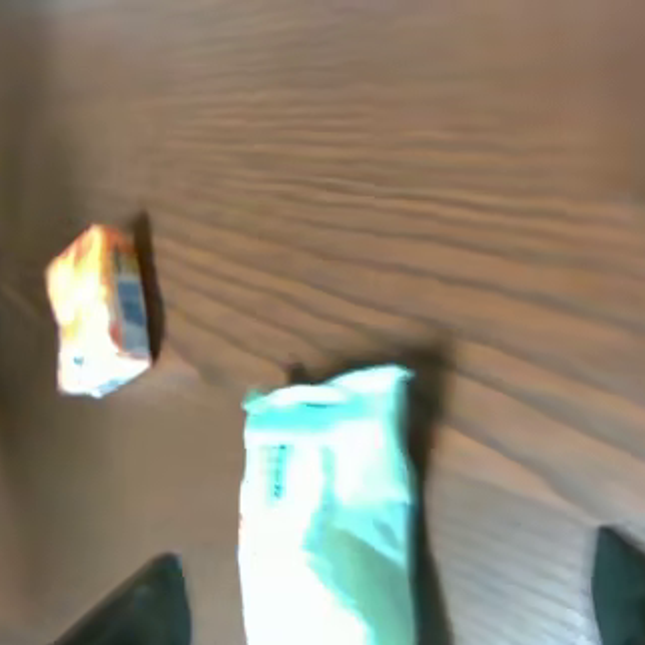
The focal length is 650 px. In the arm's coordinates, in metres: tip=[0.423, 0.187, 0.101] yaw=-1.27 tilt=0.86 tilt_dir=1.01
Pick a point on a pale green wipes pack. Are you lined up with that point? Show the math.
Pale green wipes pack: at (327, 487)
Where the gripper would land if lowered straight down: (609, 541)
Offset right in the picture: about -0.081 m
Offset up in the picture: about 0.013 m
Picture right, in the arm's axes = (cos(yaw), sin(yaw)) = (cos(-1.27), sin(-1.27)) = (0.296, -0.955)
Picture up, in the arm's axes = (-sin(yaw), cos(yaw)) = (0.955, 0.296)
Move = offset right * picture right + offset up * picture up = -0.081 * (0.296, -0.955) + 0.013 * (0.955, 0.296) = (-0.012, 0.081) m
Goal = tip + move = (0.423, 0.187) + (-0.012, 0.081) = (0.411, 0.268) m
Distance to move = sqrt((-0.012)^2 + 0.081^2) = 0.082 m
Lined up (within 0.02 m)? 0.082 >= 0.02, so no
